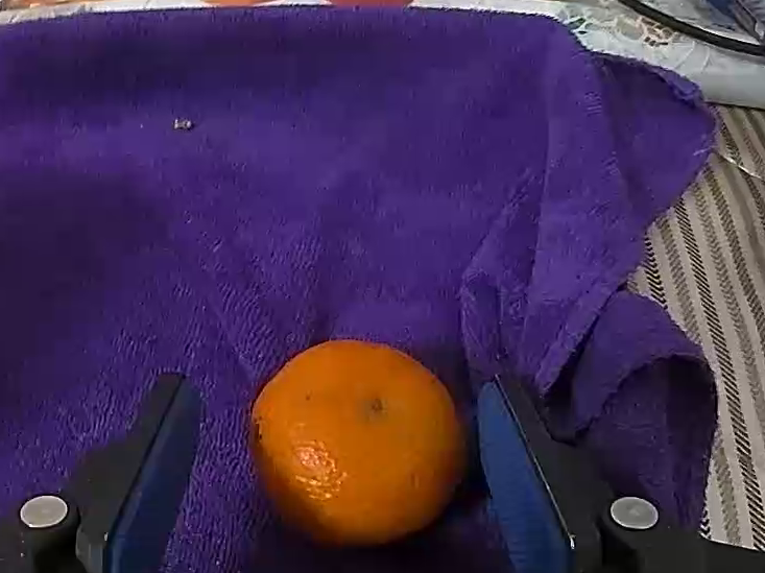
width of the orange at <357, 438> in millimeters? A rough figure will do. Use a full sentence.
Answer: The width across the orange at <357, 438> works out to 38 mm.
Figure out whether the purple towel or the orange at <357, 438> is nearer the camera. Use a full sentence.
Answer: The orange at <357, 438> and the purple towel differ in depth, and the closer of them is the orange.
